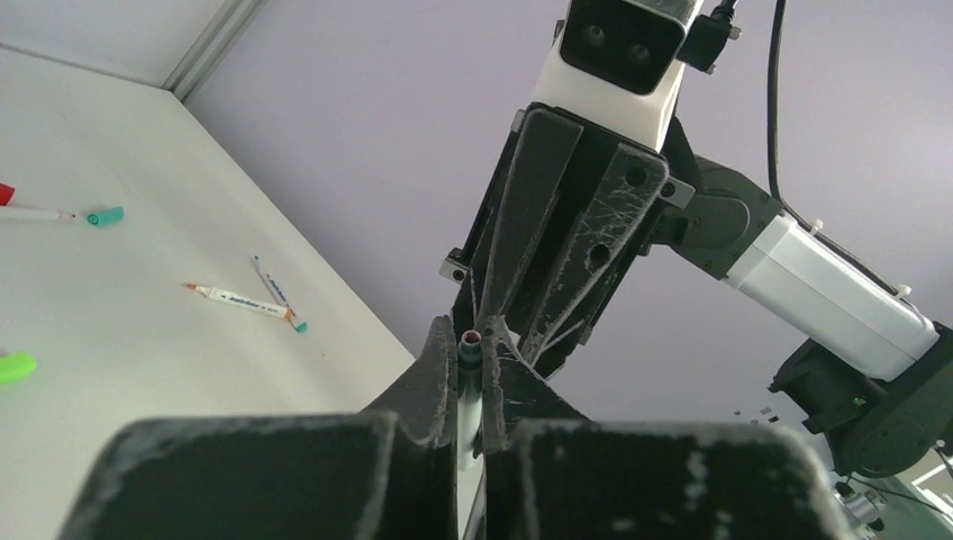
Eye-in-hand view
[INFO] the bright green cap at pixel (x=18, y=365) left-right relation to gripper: Left
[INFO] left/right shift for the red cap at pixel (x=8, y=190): Left: 14.2 inches
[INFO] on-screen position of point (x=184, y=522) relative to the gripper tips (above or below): Below
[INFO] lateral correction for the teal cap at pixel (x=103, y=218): Left: 13.1 inches
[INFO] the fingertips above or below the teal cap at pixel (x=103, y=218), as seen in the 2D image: Below
